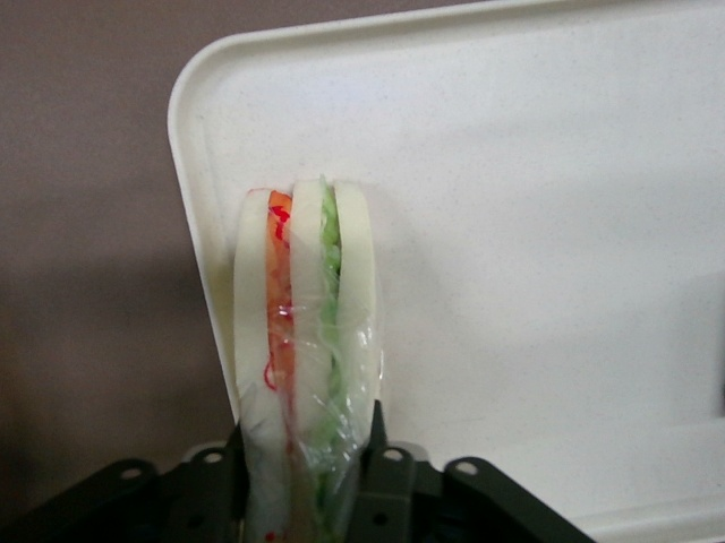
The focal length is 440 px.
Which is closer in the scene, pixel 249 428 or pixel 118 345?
pixel 249 428

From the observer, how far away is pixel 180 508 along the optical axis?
0.308ft

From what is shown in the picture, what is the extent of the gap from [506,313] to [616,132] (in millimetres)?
92

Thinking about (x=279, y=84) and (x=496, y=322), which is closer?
(x=279, y=84)

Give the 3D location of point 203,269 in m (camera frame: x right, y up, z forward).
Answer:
(-0.069, 0.003, 0.186)

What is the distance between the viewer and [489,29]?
0.178 metres

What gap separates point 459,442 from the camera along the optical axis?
0.220 m

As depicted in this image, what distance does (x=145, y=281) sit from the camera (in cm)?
19.4

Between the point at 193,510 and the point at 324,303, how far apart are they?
0.062 meters

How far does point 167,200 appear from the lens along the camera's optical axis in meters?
0.187

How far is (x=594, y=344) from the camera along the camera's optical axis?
21.2cm

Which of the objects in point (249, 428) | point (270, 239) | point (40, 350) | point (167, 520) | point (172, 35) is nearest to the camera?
point (167, 520)

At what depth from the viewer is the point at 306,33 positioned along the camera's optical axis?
0.567 ft

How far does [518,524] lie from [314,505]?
0.041m

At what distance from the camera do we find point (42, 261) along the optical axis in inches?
7.45

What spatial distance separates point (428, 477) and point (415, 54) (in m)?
0.157

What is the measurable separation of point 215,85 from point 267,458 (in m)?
0.143

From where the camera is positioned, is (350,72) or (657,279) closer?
(350,72)

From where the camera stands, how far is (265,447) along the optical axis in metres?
0.113

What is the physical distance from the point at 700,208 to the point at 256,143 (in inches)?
7.91

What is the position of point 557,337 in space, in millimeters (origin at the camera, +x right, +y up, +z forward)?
(92, -29, 210)

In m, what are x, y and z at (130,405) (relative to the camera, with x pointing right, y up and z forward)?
(-0.111, -0.061, 0.207)

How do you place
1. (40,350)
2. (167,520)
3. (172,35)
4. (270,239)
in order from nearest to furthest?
(167,520) → (270,239) → (172,35) → (40,350)
